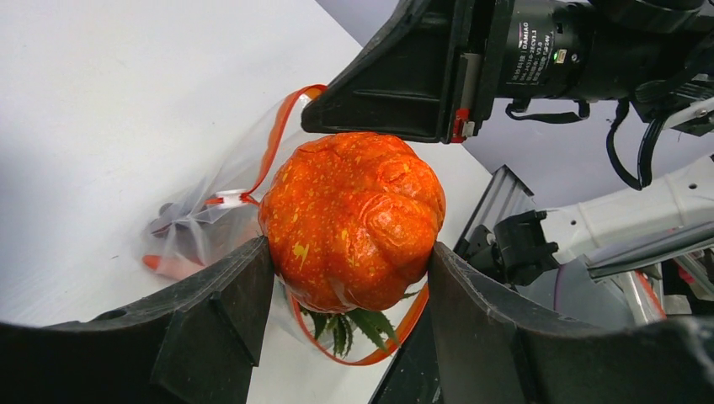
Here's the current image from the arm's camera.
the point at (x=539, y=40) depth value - 19.5 cm
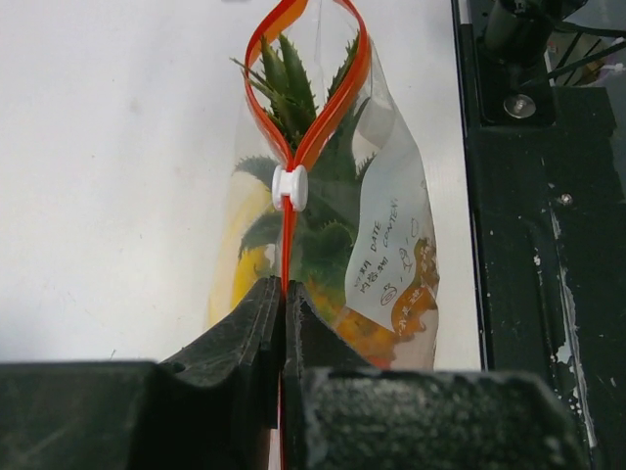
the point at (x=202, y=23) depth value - 51.2 cm
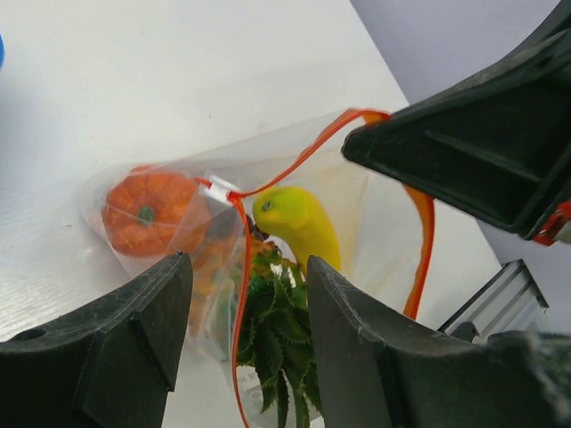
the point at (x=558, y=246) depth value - 67.1 cm
